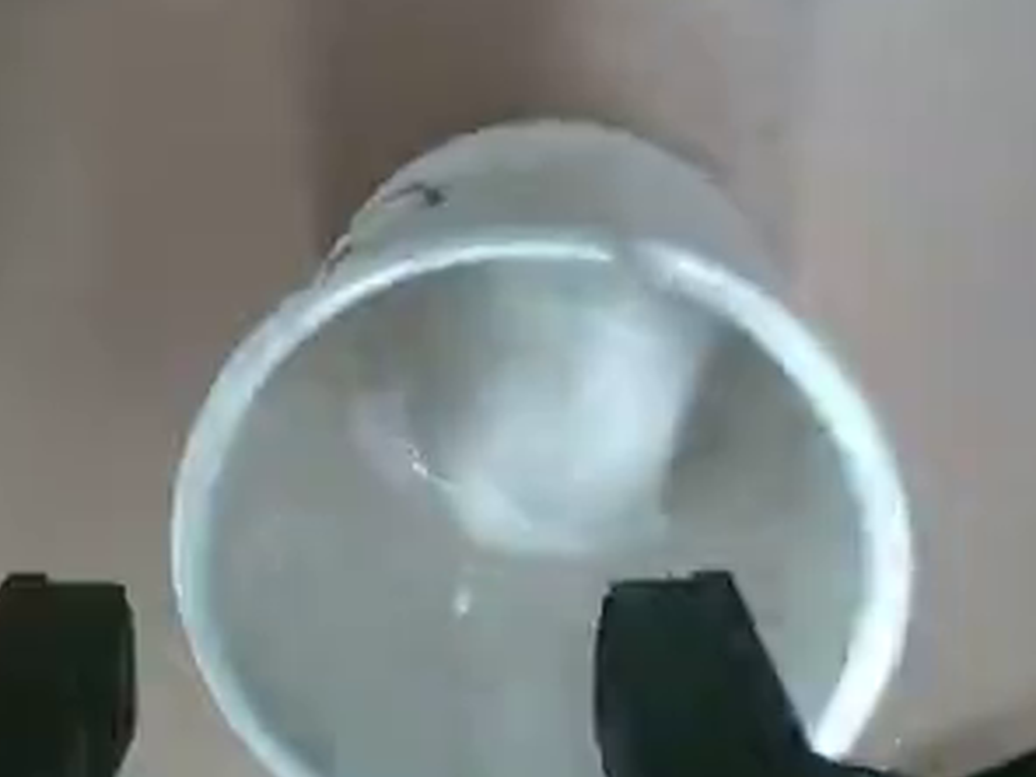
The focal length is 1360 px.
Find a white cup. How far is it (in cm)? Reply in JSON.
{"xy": [390, 565], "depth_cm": 23.7}
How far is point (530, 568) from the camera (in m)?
0.250
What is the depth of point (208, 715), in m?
0.285
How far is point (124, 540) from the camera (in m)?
0.276
